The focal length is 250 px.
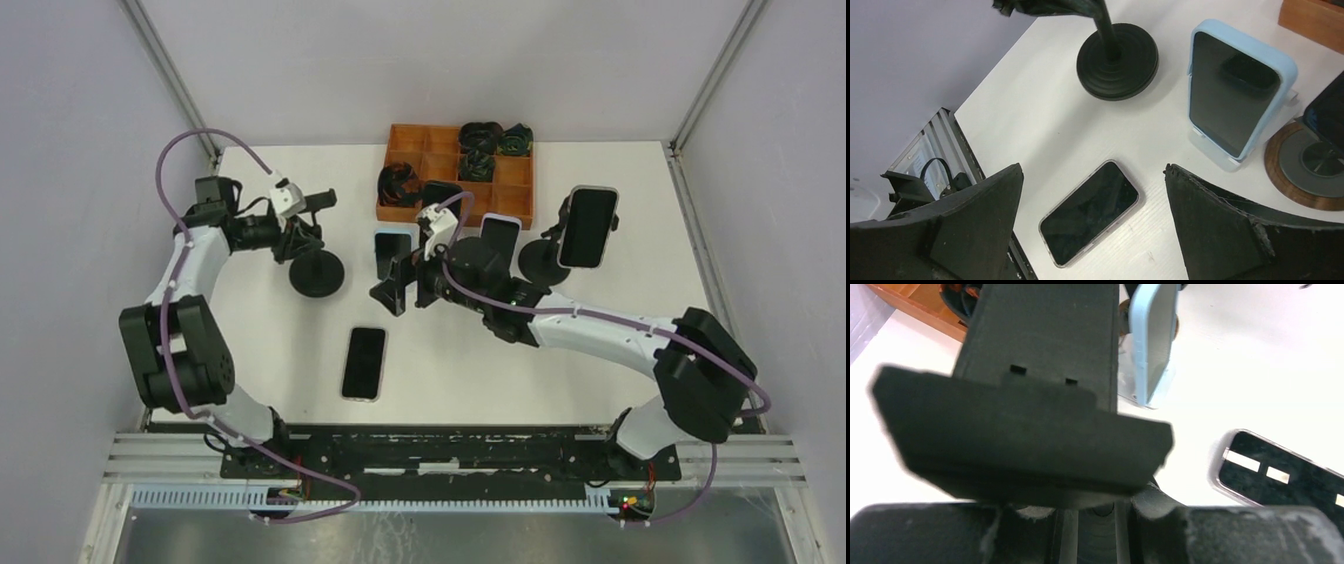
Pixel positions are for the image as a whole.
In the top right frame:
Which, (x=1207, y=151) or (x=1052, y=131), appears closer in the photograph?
(x=1207, y=151)

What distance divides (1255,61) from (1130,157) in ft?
0.69

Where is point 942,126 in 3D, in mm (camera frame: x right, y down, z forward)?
(-349, -32, 570)

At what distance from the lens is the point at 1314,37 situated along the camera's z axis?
0.943 ft

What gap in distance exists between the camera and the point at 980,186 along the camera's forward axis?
0.10m

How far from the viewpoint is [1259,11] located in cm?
33.1

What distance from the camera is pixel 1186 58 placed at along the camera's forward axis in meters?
0.36

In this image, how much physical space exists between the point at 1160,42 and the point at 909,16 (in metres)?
0.46

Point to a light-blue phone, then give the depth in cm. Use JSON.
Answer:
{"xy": [1234, 87], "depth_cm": 18.9}

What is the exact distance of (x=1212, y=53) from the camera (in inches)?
7.21

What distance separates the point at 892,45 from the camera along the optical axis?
1.555 ft

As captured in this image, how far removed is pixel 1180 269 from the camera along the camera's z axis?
0.28m

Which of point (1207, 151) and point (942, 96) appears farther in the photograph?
point (942, 96)

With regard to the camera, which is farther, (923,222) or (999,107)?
(999,107)

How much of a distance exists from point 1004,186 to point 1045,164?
28.9cm

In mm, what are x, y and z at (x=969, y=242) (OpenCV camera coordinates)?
(-44, 35, 87)

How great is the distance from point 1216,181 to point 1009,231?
24.5 centimetres

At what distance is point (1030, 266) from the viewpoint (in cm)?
36.0
